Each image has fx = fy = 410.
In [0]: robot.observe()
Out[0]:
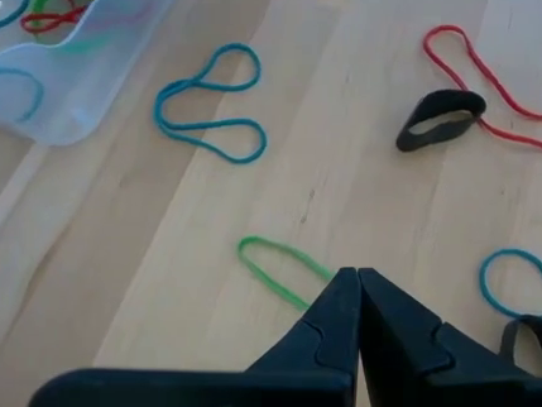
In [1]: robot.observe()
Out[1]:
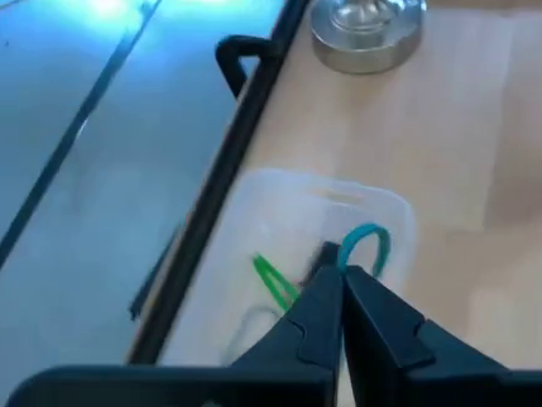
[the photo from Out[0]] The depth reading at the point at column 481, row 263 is 21.1 centimeters.
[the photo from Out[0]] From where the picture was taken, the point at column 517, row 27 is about 26.4 centimeters away.
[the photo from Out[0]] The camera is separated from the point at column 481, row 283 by 20.7 centimeters.
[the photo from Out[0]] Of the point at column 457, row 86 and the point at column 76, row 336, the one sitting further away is the point at column 457, row 86.
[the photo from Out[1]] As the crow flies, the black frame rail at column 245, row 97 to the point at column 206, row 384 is 44.9 centimeters.
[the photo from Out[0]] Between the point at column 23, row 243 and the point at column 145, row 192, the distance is 7.0 centimeters.
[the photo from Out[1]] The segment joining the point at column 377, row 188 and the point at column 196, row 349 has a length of 21.7 centimeters.
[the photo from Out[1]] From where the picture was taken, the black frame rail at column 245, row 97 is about 46.3 centimeters away.
